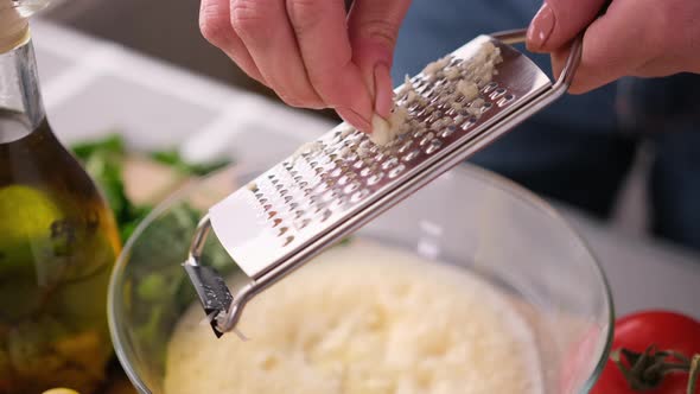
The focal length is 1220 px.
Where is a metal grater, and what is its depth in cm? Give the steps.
Pixel: (358, 179)
Edge pixels: (191, 279), (579, 40)
Size in the image = √((579 − 191)² + (279 − 40)²) = 456 px
Actual size ≈ 19.0 cm
Distance = focal length × actual size / size in the image = 1220 × 19.0 / 456 = 50.8 cm
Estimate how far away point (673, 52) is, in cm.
51.7
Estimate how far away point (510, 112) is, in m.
0.50
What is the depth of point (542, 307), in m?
0.66
